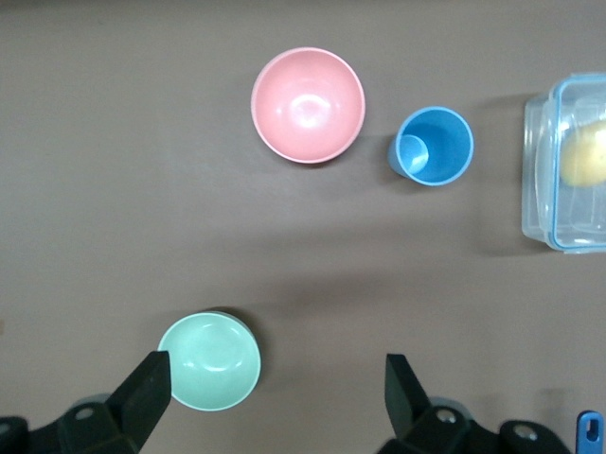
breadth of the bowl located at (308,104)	14 cm
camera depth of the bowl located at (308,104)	48 cm
